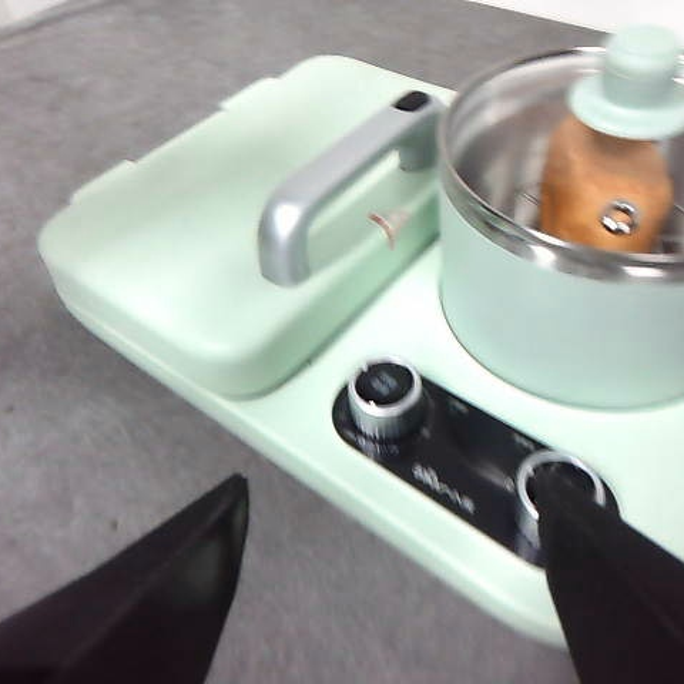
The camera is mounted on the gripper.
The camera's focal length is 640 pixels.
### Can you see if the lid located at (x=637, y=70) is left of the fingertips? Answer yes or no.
No.

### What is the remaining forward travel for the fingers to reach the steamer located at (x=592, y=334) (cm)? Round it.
14 cm forward.

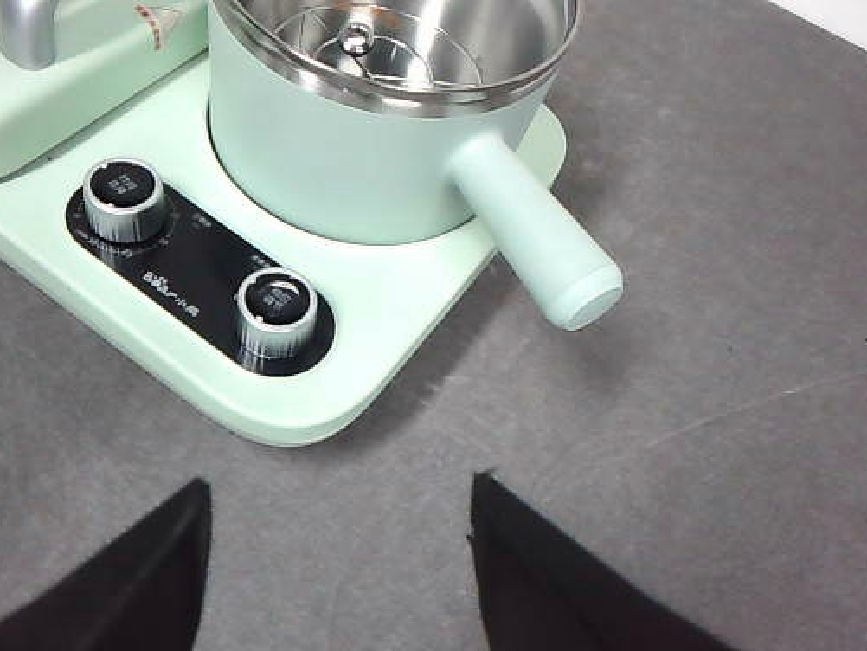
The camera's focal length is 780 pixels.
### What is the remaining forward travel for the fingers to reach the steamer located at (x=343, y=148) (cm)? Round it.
21 cm forward.

